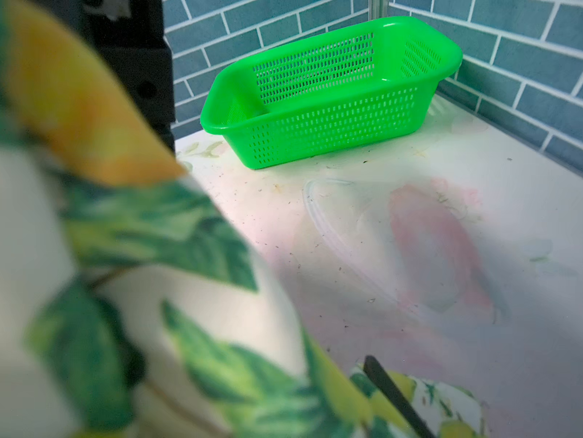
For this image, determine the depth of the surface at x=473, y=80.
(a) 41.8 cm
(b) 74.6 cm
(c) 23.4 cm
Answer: (a)
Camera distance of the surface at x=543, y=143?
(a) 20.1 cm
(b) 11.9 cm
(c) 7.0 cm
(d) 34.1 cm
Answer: (d)
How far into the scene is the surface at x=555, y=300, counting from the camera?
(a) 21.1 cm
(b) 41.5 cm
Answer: (a)
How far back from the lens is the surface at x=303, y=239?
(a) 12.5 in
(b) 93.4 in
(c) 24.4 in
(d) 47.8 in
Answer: (a)
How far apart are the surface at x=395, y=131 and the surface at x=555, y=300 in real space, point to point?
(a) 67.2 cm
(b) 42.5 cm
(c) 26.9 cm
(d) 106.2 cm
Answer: (c)
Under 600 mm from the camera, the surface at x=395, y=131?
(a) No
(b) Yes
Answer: (b)
